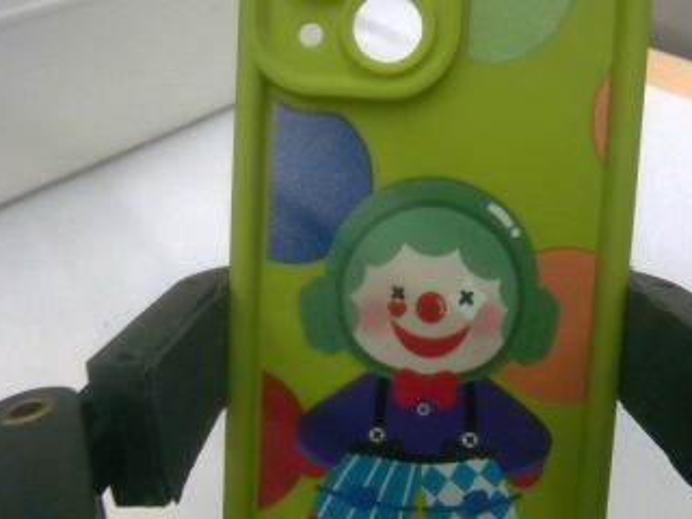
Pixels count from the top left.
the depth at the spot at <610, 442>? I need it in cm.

8.2

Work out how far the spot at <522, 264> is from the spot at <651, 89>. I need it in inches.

12.4

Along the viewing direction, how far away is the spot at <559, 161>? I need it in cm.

7.7

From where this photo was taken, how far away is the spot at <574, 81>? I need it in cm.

7.6

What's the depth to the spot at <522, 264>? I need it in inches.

3.1

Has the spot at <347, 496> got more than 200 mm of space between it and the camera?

No

